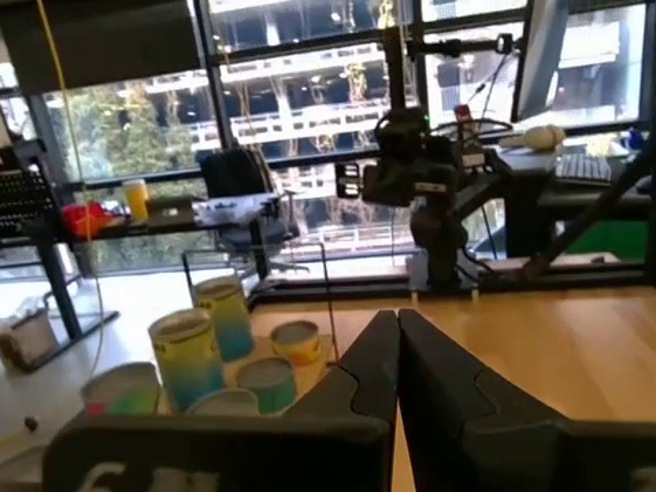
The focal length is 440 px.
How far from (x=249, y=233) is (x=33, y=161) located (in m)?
1.152

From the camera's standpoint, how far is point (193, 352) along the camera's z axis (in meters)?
0.480

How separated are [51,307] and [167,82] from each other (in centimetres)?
192.6

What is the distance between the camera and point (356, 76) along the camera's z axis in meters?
3.395

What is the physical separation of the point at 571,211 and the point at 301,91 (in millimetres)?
2768

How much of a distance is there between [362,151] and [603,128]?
1.842 m

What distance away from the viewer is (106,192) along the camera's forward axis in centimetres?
393.4

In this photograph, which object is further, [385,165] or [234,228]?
[234,228]

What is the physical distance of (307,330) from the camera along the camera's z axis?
572 mm

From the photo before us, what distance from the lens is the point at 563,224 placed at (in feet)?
3.702

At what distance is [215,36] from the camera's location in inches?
137.67

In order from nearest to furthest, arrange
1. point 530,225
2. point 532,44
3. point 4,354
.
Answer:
point 532,44, point 530,225, point 4,354

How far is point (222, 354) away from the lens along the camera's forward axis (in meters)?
0.582

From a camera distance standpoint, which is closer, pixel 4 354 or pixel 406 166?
pixel 406 166

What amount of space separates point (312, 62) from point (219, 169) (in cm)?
111.6

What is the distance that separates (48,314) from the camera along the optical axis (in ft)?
10.093

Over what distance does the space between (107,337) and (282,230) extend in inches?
53.33

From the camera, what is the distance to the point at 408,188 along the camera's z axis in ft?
2.071

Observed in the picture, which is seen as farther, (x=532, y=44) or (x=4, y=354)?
(x=4, y=354)

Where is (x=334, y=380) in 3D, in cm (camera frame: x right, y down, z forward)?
(0.1, 2.1, 6.9)

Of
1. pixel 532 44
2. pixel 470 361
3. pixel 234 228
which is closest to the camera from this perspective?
pixel 470 361

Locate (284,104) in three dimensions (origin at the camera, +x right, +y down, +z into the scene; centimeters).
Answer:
(-34.1, -111.2, 353.1)

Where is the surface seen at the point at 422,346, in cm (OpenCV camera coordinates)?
(1.8, 1.9, 8.3)
